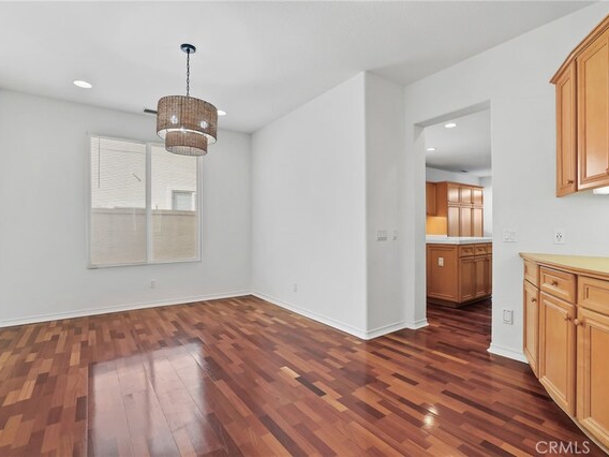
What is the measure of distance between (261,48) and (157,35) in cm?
93

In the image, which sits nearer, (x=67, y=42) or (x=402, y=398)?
(x=402, y=398)

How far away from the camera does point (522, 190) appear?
2.90 metres

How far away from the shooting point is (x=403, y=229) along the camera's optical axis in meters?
3.97

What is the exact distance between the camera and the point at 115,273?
491cm

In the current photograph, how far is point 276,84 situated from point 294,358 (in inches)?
124

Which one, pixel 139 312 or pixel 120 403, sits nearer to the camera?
pixel 120 403

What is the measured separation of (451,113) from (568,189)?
1.57m

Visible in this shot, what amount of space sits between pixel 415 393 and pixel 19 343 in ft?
13.1

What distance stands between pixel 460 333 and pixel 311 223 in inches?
89.4

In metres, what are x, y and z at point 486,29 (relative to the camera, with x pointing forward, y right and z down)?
(2.83, 1.61, -1.76)

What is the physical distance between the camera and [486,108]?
11.0 feet

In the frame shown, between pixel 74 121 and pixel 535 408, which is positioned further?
pixel 74 121

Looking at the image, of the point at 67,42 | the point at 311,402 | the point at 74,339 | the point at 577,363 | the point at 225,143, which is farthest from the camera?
the point at 225,143

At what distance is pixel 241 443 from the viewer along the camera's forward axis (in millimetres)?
1836

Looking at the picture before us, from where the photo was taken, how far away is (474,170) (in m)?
8.69

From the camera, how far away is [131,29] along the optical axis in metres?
2.88

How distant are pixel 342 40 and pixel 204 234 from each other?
12.5 feet

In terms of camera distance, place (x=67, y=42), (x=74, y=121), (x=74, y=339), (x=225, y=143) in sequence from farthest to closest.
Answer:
1. (x=225, y=143)
2. (x=74, y=121)
3. (x=74, y=339)
4. (x=67, y=42)

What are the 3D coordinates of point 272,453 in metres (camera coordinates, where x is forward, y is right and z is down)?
(1.75, -0.17, 1.20)

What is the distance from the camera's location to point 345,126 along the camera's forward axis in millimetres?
3894

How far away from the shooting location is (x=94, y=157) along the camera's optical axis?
4.71 m

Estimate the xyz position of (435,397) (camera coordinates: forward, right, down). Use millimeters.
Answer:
(2266, 929, 1190)
